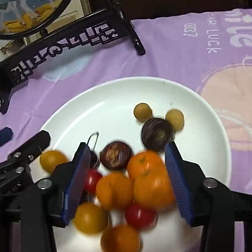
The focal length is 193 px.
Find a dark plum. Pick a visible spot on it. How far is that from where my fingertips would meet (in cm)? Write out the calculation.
Where the fingertips would meet: pixel (130, 151), depth: about 12.9 cm
Dark plum: pixel (115, 155), depth: about 21.2 cm
Ahead = object depth - fingertip depth = 21.2 - 12.9 = 8.3 cm
Right of the fingertips: about -1.6 cm
Down from the fingertips: about 2.8 cm
Total distance = sqrt(ahead^2 + right^2 + down^2) = sqrt(8.3^2 + (-1.6)^2 + 2.8^2) = 8.9 cm
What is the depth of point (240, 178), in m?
0.171
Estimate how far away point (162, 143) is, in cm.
20.6
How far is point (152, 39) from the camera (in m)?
0.420
